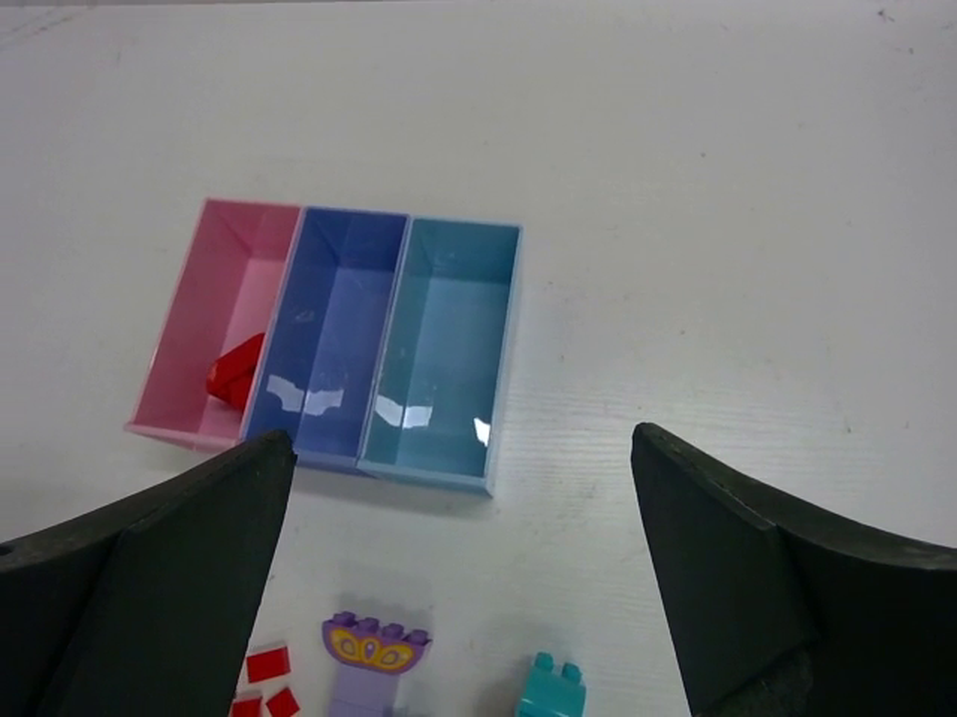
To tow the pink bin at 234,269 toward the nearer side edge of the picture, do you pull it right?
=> no
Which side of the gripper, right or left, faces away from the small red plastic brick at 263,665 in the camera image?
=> right
